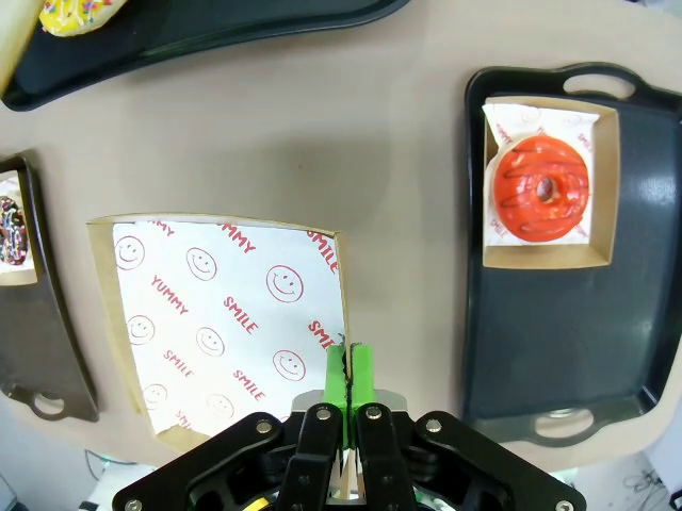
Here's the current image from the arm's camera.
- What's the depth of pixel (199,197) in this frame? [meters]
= 0.364
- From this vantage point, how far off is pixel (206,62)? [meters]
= 0.323
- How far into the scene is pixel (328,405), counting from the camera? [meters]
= 0.106
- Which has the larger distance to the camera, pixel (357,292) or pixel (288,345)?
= pixel (357,292)
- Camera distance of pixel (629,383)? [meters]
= 0.379
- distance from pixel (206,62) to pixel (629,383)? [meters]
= 0.609
